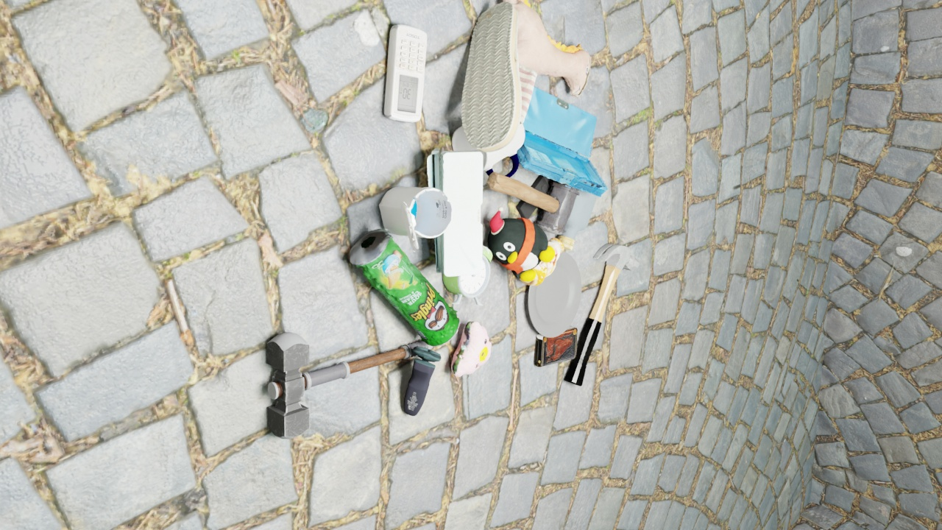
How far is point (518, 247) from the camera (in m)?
1.16
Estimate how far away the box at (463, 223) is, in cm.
108.4
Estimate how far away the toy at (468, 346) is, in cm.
121.4
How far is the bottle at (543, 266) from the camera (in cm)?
129.7
